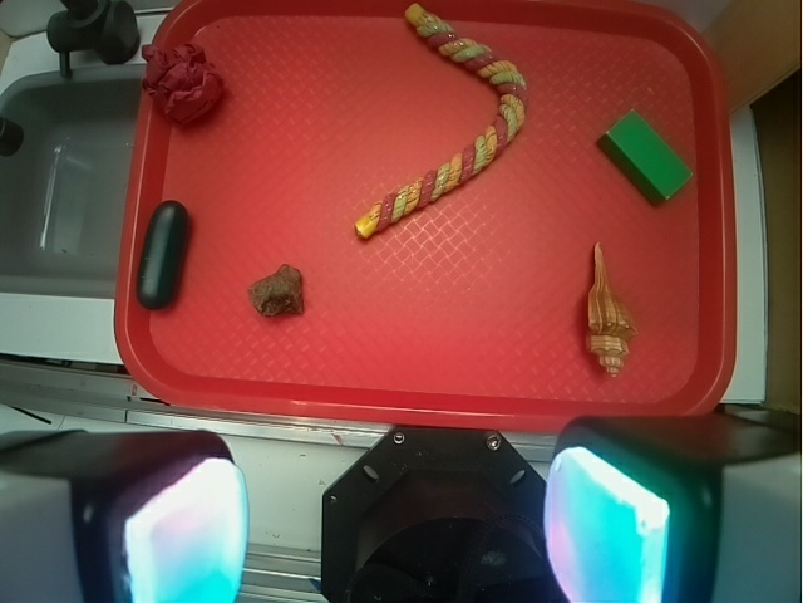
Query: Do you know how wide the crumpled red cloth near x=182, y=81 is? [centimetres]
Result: I'd estimate 5.1 cm.
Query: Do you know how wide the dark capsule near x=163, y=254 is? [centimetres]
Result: I'd estimate 2.5 cm.
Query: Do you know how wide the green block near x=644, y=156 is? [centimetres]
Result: I'd estimate 3.6 cm.
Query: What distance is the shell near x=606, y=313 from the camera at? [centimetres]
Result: 25.4 cm or so.
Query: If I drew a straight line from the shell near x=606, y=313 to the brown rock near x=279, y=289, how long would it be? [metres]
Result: Around 0.204 m.
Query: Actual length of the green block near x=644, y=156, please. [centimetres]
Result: It comes to about 6.2 cm.
